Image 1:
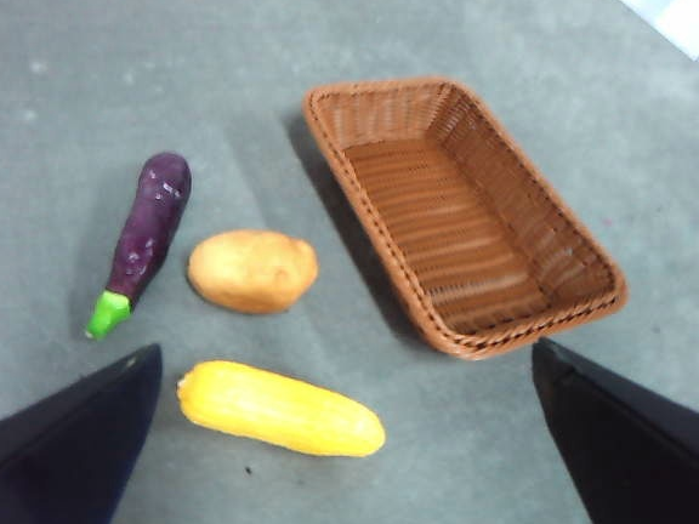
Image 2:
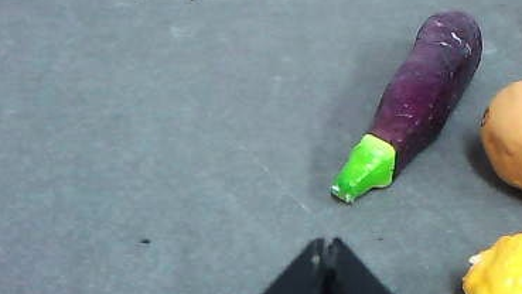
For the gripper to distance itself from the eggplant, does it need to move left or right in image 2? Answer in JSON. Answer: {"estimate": "left"}
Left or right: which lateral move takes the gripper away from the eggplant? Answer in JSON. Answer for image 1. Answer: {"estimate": "right"}
